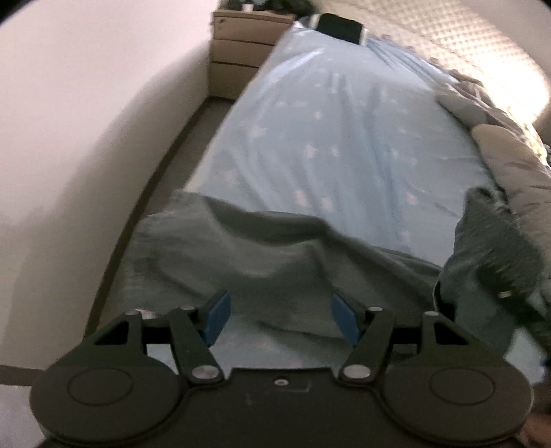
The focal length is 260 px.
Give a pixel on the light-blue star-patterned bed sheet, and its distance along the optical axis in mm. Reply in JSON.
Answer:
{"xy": [344, 138], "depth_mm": 540}

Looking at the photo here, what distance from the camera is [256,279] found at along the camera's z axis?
29.9 centimetres

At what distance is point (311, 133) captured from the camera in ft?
1.734

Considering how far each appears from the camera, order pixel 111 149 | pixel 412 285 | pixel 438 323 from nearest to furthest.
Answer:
pixel 438 323
pixel 412 285
pixel 111 149

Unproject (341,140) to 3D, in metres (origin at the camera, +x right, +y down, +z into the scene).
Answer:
(0.138, -0.213, 0.533)

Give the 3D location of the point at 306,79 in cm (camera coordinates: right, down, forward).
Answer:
(8.0, -45.7, 64.7)

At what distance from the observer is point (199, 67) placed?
1043 millimetres

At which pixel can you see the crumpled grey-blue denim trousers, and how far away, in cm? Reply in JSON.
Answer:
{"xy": [248, 255], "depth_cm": 31.9}

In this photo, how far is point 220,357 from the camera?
0.994 ft

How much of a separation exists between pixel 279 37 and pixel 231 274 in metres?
1.209

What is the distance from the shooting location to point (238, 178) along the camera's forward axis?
44.6 cm

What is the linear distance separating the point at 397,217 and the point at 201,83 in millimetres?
1218

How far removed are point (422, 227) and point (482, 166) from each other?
1.499 ft

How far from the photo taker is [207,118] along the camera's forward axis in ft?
4.183

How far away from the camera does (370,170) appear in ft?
1.646

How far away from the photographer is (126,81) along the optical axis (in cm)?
60.4

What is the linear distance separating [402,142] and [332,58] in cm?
46.8

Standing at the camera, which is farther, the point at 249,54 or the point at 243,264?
the point at 249,54

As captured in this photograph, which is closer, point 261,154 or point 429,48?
point 261,154
